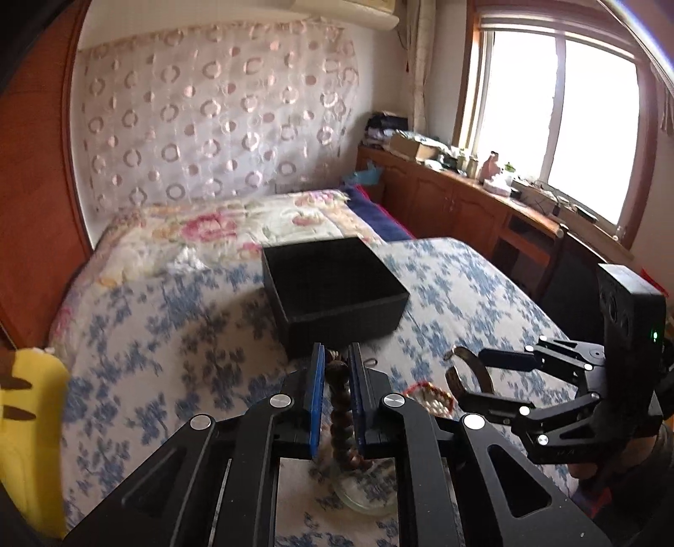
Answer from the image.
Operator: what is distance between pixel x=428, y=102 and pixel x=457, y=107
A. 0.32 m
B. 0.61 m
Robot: A. 0.32 m
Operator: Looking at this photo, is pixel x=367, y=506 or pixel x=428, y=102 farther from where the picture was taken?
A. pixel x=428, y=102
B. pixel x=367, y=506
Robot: A. pixel x=428, y=102
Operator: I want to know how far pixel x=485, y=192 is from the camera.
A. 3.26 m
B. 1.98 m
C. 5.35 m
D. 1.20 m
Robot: D. 1.20 m
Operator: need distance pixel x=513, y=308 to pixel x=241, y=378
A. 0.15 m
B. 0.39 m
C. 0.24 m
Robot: B. 0.39 m
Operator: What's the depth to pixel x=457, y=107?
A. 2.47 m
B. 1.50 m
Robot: B. 1.50 m
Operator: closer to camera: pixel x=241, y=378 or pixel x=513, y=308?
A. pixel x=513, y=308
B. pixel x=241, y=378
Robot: B. pixel x=241, y=378
